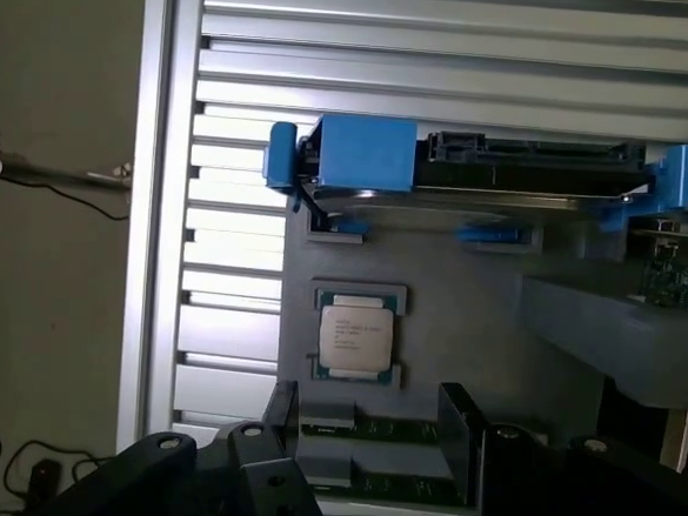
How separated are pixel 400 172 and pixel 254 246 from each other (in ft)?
0.591

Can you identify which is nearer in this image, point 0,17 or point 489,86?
point 489,86

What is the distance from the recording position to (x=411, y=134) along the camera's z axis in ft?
0.409

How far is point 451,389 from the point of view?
0.457ft

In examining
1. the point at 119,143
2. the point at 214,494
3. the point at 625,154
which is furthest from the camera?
the point at 119,143

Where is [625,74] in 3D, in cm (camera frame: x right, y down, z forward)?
(16.6, -10.8, 27.6)

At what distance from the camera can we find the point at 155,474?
8.5cm

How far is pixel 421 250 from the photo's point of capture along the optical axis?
0.279m

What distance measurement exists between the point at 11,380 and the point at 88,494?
1.401 m

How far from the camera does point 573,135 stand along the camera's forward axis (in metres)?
0.279

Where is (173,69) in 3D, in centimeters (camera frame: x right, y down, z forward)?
(-10.6, -11.7, 28.6)

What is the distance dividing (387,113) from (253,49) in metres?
0.092

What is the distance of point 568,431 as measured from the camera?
278 mm

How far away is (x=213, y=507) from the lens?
94mm

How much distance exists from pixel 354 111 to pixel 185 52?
4.38 inches

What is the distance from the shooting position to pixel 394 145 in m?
0.125

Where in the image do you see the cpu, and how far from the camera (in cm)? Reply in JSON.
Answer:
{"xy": [356, 334], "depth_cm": 26.8}

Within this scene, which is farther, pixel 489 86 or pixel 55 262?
pixel 55 262
